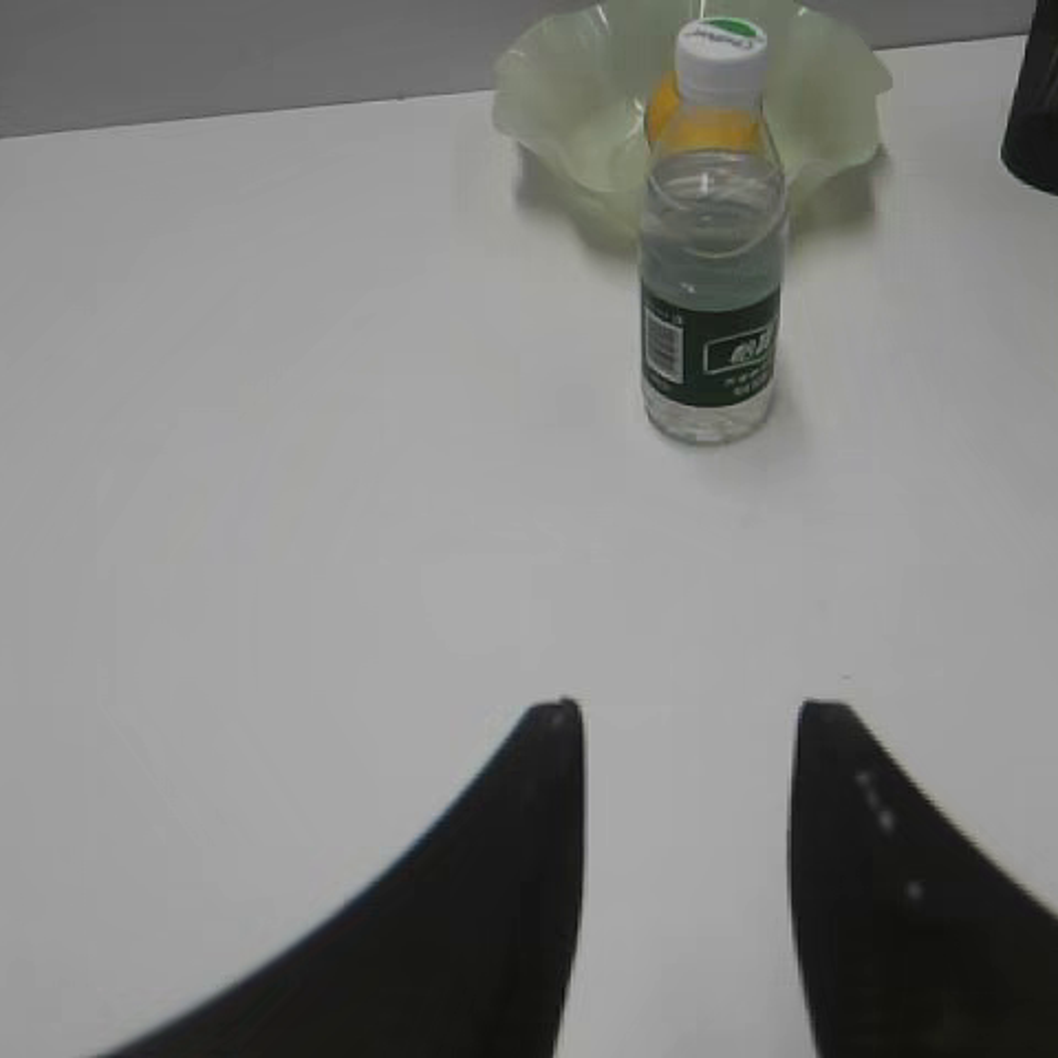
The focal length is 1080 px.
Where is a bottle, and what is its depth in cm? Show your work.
Pixel: (713, 210)
Edges: (642, 230), (785, 230)
Apparent span = 785 − 642 = 143 px
Physical span ≈ 5.4 cm
Depth = focal length × physical span / apparent span = 1080 × 5.4 / 143 = 40.8 cm
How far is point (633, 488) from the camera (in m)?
0.46
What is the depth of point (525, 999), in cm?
8.4
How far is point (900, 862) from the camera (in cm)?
8.4
